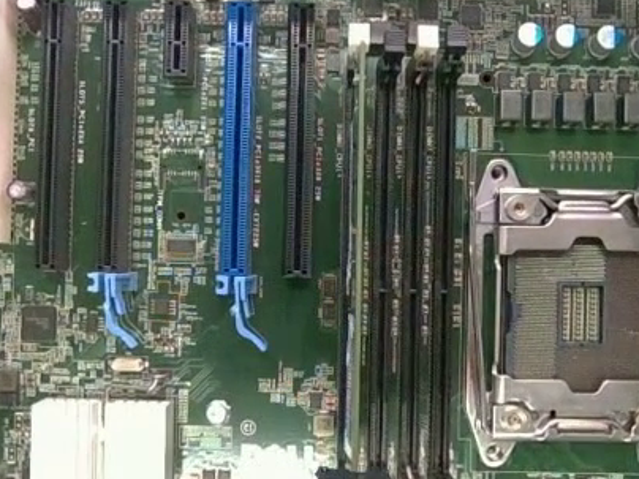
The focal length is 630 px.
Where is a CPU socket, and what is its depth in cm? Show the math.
Position in the image: (584, 345)
Endpoints: (587, 439), (590, 189)
Size in pixels = √((590 − 587)² + (439 − 189)²) = 250 px
Real size ≈ 8.3 cm
Depth = focal length × real size / size in pixels = 630 × 8.3 / 250 = 20.9 cm
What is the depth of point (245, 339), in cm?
21.1
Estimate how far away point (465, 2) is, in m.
0.214
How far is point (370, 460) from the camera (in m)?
0.208
